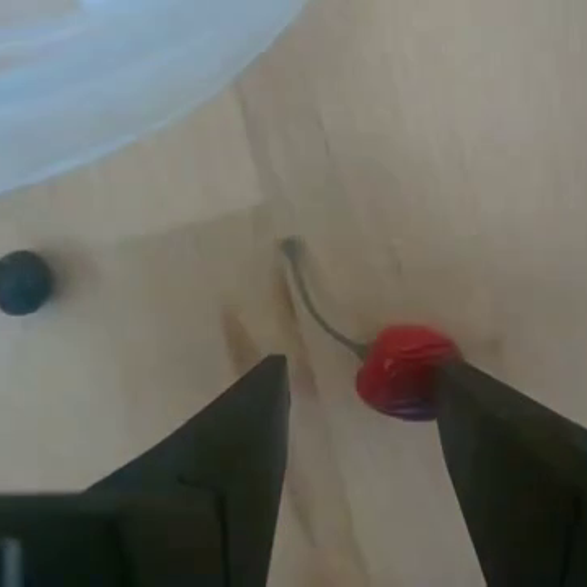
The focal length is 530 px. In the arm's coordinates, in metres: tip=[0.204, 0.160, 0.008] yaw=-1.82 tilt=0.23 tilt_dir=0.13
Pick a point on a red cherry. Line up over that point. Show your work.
Red cherry: pixel (405, 367)
Going straight down, the gripper lands at: (370, 369)
Gap right in the picture ≈ 0.007 m
Gap up in the picture ≈ 0.001 m
Picture right, in the arm's axes = (cos(yaw), sin(yaw)) = (cos(-1.82), sin(-1.82)) = (-0.247, -0.969)
Picture up, in the arm's axes = (-sin(yaw), cos(yaw)) = (0.969, -0.247)
Move = gap right × picture right + gap up × picture up = 0.007 × (-0.247, -0.969) + 0.001 × (0.969, -0.247) = (-0.001, -0.007) m
Target = tip + move = (0.204, 0.160) + (-0.001, -0.007) = (0.203, 0.153) m
Distance to move = √((-0.001)² + (-0.007)²) = 0.007 m
Lined up before the move (within 0.02 m)? 0.007 < 0.02, so yes
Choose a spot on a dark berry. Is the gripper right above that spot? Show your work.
Dark berry: pixel (22, 281)
Going straight down, the gripper lands at: (370, 369)
Gap right in the picture ≈ -0.081 m
Gap up in the picture ≈ 0.019 m
Picture right, in the arm's axes = (cos(yaw), sin(yaw)) = (cos(-1.82), sin(-1.82)) = (-0.247, -0.969)
Picture up, in the arm's axes = (-sin(yaw), cos(yaw)) = (0.969, -0.247)
Move = gap right × picture right + gap up × picture up = -0.081 × (-0.247, -0.969) + 0.019 × (0.969, -0.247) = (0.038, 0.074) m
Target = tip + move = (0.204, 0.160) + (0.038, 0.074) = (0.242, 0.234) m
Distance to move = √(0.038² + 0.074²) = 0.083 m
Lined up (within 0.02 m)? 0.083 ≥ 0.02, so no
